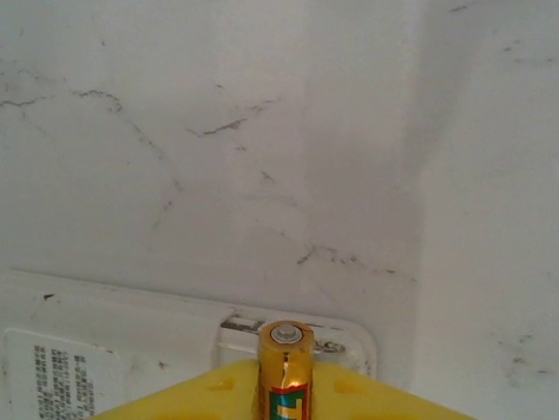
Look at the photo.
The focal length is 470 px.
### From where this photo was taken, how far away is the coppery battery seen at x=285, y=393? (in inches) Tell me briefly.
The z-distance from the camera to the coppery battery seen at x=285, y=393 is 3.3 inches.

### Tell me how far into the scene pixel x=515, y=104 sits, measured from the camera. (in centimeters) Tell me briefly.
The range from the camera to pixel x=515, y=104 is 9.7 centimeters.

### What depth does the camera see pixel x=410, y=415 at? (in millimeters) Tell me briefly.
In this image, the depth of pixel x=410, y=415 is roughly 69 millimeters.

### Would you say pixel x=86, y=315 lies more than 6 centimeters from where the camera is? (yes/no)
yes

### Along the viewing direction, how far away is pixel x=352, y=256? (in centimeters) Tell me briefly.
From where the picture was taken, pixel x=352, y=256 is about 11.3 centimeters away.

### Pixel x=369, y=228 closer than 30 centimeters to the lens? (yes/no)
yes

